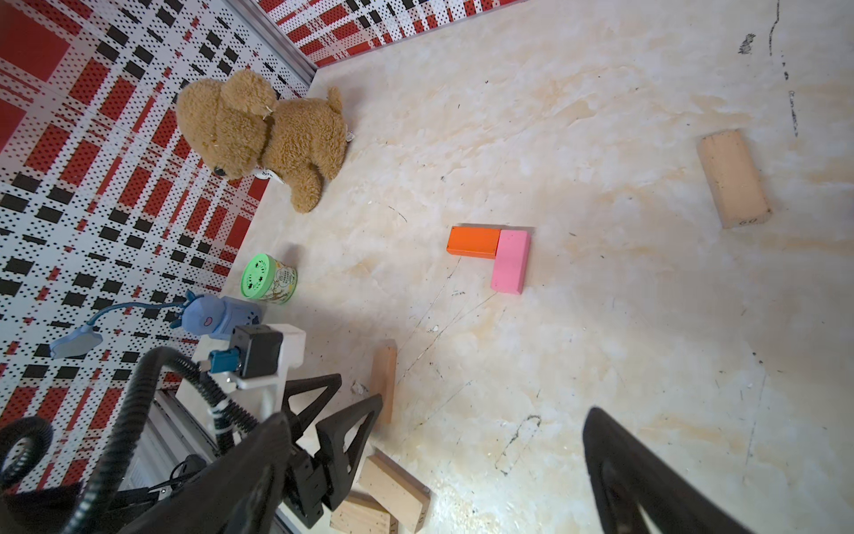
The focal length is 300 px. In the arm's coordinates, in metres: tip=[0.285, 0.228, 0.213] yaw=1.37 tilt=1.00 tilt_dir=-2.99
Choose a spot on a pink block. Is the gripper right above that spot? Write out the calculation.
Pink block: at (514, 240)
Where the gripper would land: (543, 424)
Error right in the image ~ -0.002 m
Error up in the image ~ 0.160 m
Image right, in the arm's axes = (cos(yaw), sin(yaw)) = (cos(1.37), sin(1.37)) = (0.199, 0.980)
Image up, in the arm's axes = (-sin(yaw), cos(yaw)) = (-0.980, 0.199)
Move = error right * image right + error up * image up = -0.002 * (0.199, 0.980) + 0.160 * (-0.980, 0.199) = (-0.157, 0.030) m
Target = tip + move = (0.285, 0.228) + (-0.157, 0.030) = (0.128, 0.258) m
Length of the move = sqrt((-0.157)**2 + 0.030**2) = 0.160 m
Lined up (within 0.02 m)? 0.160 >= 0.02, so no
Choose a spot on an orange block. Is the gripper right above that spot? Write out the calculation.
Orange block: at (473, 241)
Where the gripper would land: (543, 424)
Error right in the image ~ -0.046 m
Error up in the image ~ 0.169 m
Image right, in the arm's axes = (cos(yaw), sin(yaw)) = (cos(1.37), sin(1.37)) = (0.199, 0.980)
Image up, in the arm's axes = (-sin(yaw), cos(yaw)) = (-0.980, 0.199)
Move = error right * image right + error up * image up = -0.046 * (0.199, 0.980) + 0.169 * (-0.980, 0.199) = (-0.175, -0.011) m
Target = tip + move = (0.285, 0.228) + (-0.175, -0.011) = (0.110, 0.217) m
Length of the move = sqrt((-0.175)**2 + (-0.011)**2) = 0.175 m
Lined up (within 0.02 m)? 0.175 >= 0.02, so no
